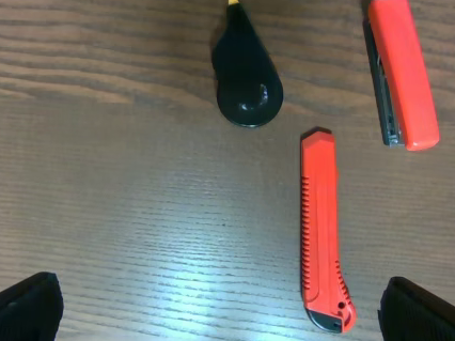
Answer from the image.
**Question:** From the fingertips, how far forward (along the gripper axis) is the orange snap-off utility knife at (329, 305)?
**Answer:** Approx. 11.3 cm.

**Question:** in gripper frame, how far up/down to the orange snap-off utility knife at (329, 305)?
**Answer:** It's 12.8 cm down in the gripper's frame.

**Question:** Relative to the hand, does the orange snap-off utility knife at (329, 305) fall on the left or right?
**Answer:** Confirmed: right.

